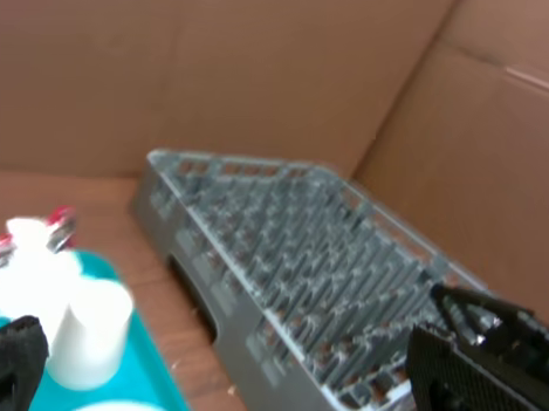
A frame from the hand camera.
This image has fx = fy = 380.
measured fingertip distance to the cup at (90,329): 11.3 inches
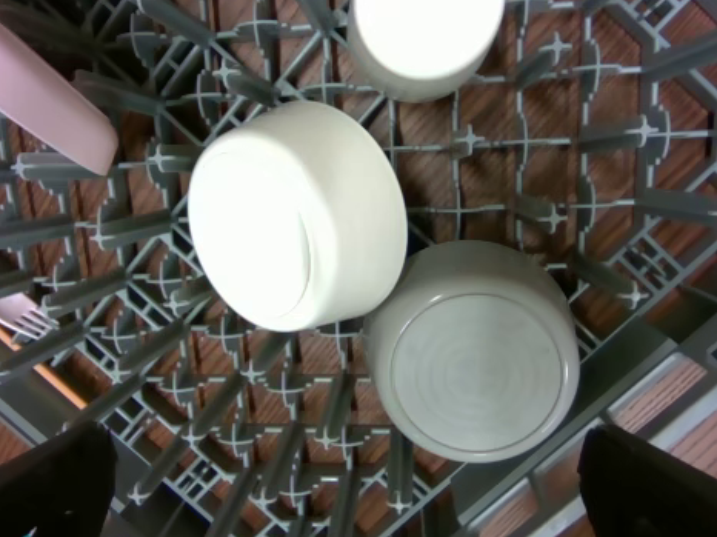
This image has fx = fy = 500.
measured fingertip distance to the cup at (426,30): 6.5 inches
